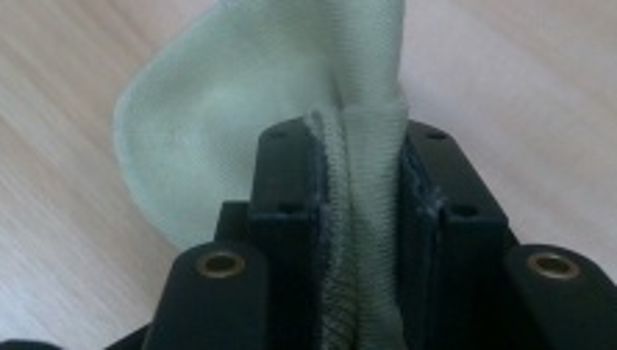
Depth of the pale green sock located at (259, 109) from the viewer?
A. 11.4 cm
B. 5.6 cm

A.

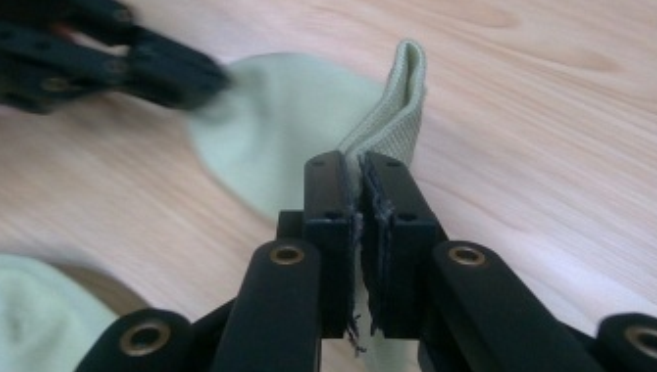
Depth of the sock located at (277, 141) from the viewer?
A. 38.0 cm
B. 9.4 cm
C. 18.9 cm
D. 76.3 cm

C.

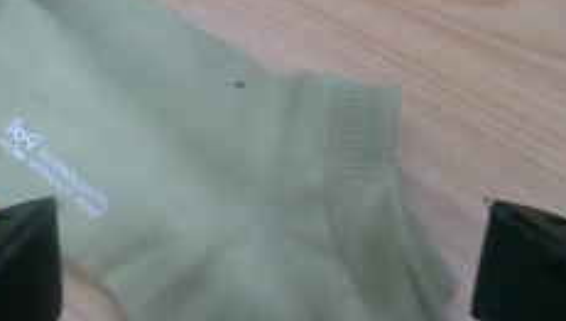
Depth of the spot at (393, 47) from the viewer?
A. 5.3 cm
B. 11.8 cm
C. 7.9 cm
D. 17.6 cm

D.

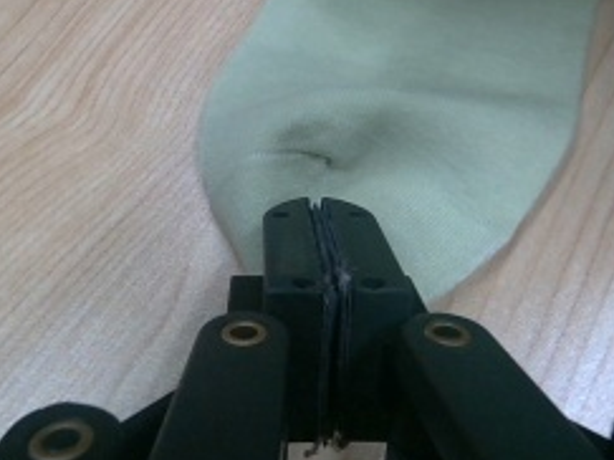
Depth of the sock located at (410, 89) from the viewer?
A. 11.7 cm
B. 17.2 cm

A.

